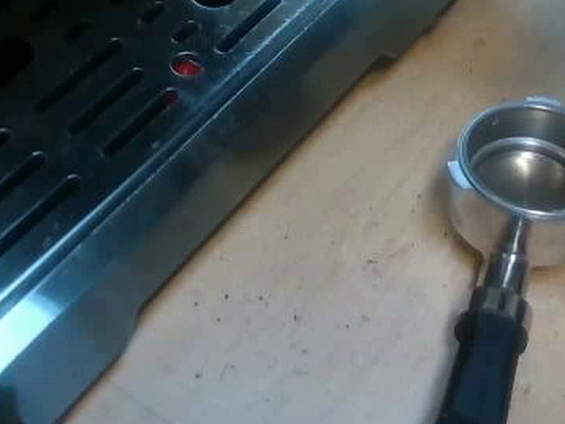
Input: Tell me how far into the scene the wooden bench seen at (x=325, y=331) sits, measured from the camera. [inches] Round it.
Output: 14
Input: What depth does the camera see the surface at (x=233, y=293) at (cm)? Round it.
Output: 36
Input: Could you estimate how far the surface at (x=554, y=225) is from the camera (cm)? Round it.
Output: 33
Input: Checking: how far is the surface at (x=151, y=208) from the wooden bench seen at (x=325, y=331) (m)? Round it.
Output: 0.08
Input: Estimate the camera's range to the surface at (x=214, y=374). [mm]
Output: 338
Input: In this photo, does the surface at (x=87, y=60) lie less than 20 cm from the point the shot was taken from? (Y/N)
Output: N
